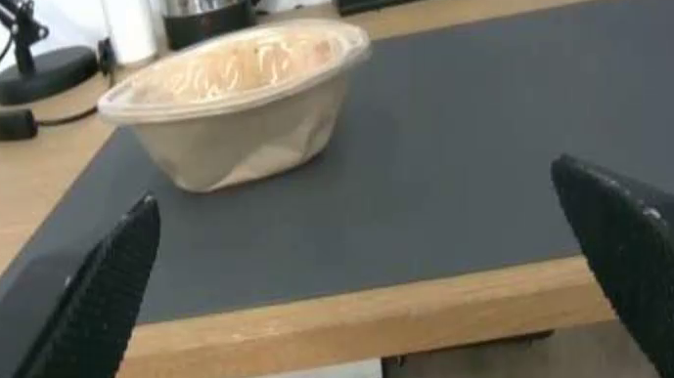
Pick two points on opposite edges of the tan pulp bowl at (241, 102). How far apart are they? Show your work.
Actual size ~ 12.3 cm
Edges: (222, 36), (263, 175)
Apparent size = sqrt((263 - 222)**2 + (175 - 36)**2) = 145 px
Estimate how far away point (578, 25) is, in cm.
51.5
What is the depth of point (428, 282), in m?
0.246
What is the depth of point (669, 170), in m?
0.285
